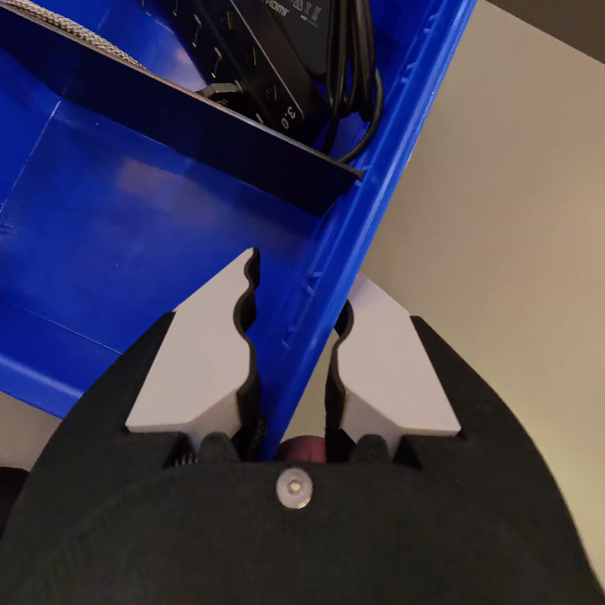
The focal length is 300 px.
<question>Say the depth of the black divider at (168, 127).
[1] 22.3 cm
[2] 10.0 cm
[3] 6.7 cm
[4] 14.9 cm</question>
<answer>4</answer>
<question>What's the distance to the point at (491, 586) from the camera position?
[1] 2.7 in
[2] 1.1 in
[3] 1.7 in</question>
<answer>3</answer>
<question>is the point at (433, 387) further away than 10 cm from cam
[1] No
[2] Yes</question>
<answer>1</answer>
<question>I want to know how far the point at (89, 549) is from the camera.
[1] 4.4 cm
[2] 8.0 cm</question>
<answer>1</answer>
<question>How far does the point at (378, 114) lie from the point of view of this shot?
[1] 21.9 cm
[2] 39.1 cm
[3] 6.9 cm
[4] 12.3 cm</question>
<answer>4</answer>
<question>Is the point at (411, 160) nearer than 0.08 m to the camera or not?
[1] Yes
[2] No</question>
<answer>2</answer>
